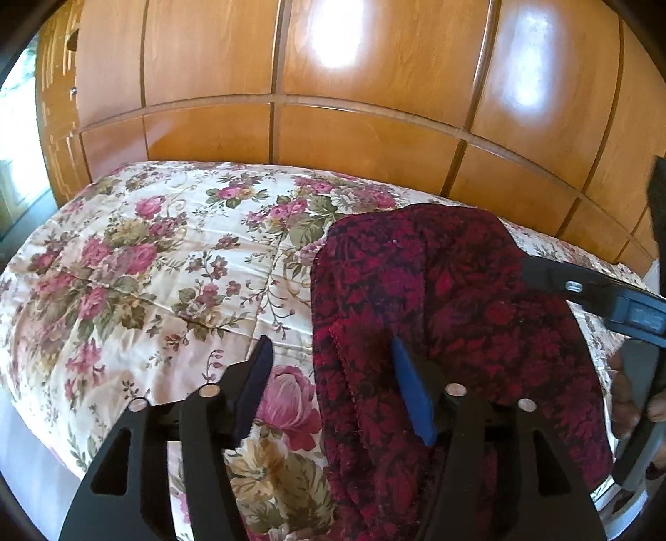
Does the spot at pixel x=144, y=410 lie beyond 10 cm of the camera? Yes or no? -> no
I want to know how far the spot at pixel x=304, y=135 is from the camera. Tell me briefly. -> That's 46.3 cm.
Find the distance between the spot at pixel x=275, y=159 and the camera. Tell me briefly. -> Somewhere near 50.7 cm.
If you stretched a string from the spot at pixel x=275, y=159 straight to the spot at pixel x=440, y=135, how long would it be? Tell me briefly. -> That's roughly 35.1 cm.
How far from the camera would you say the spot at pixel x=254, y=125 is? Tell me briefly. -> It's roughly 45.3 cm from the lens.
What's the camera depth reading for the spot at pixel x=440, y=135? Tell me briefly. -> Around 41.7 cm.
